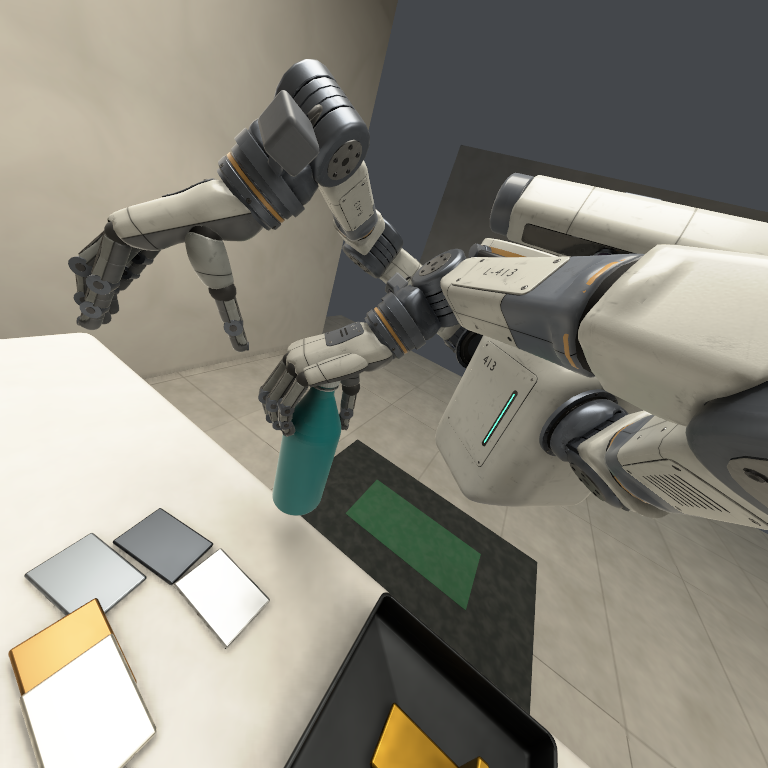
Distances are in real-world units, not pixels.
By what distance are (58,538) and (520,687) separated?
1594 millimetres

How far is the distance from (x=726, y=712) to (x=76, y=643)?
2470 mm

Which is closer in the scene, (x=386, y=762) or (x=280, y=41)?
(x=386, y=762)

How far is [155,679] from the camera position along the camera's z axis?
0.911ft

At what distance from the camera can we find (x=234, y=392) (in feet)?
7.042

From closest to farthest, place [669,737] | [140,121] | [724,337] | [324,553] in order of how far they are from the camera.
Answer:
[724,337]
[324,553]
[669,737]
[140,121]

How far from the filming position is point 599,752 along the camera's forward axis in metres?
1.047

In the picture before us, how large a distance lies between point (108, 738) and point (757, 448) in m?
0.466

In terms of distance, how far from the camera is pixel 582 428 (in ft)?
1.066

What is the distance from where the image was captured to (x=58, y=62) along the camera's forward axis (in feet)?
3.672

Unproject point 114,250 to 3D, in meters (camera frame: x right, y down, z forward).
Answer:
(-0.206, -0.102, 0.218)

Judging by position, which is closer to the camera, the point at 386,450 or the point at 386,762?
the point at 386,762

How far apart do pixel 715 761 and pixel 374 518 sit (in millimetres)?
1630

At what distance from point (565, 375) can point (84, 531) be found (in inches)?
25.41

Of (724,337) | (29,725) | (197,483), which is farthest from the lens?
(197,483)

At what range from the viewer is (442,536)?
161.4cm

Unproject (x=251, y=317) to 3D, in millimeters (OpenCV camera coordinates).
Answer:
(-1146, -575, 2459)

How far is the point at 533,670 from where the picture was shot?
3.951ft

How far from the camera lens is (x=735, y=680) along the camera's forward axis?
56.86 inches

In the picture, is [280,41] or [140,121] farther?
[280,41]

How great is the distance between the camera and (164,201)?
0.215 metres

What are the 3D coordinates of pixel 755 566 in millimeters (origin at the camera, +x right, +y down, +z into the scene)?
(3038, 1492, 2324)

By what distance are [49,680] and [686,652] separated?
2.529 metres
